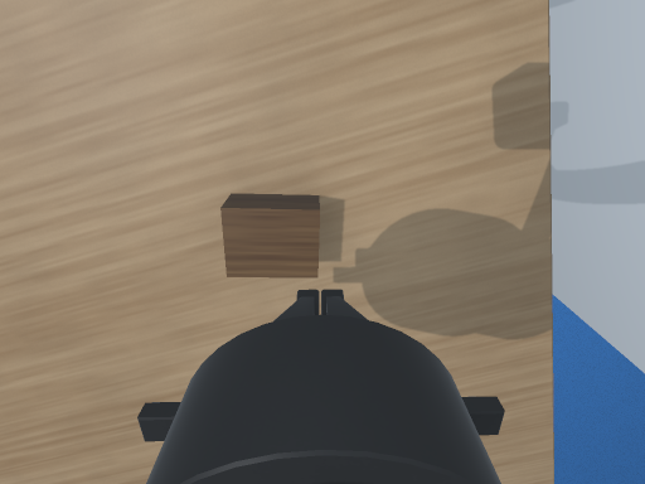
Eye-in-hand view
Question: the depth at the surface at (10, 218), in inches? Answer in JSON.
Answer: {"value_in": 7.5}

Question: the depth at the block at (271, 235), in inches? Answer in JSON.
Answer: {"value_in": 6.8}

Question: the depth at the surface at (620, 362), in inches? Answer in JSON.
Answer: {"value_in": 50.9}

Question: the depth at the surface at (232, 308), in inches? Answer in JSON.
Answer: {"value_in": 8.6}

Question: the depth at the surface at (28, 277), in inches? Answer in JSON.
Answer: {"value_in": 8.0}

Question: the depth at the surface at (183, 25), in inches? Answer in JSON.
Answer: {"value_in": 6.2}

